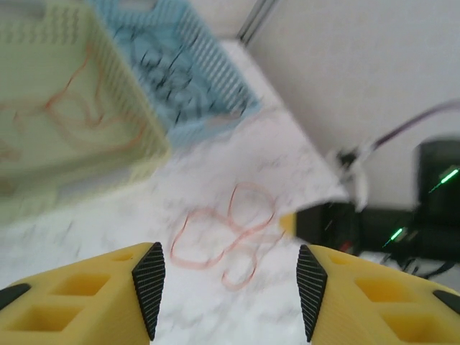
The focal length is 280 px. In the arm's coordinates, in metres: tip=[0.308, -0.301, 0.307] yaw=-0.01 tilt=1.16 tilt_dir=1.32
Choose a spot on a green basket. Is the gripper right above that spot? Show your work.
Green basket: at (58, 161)
Where the gripper would land: (106, 324)
Error right in the image ≈ -0.109 m
Error up in the image ≈ 0.189 m
Image right, in the arm's axes = (cos(yaw), sin(yaw)) = (cos(-0.01), sin(-0.01)) = (1.000, -0.010)
Image up, in the arm's axes = (-sin(yaw), cos(yaw)) = (0.010, 1.000)
Move = error right × image right + error up × image up = -0.109 × (1.000, -0.010) + 0.189 × (0.010, 1.000) = (-0.107, 0.190) m
Goal = tip + move = (0.308, -0.301) + (-0.107, 0.190) = (0.201, -0.111) m
Length of the move = √((-0.107)² + 0.190²) = 0.218 m
Lined up (within 0.02 m)? 0.218 ≥ 0.02, so no
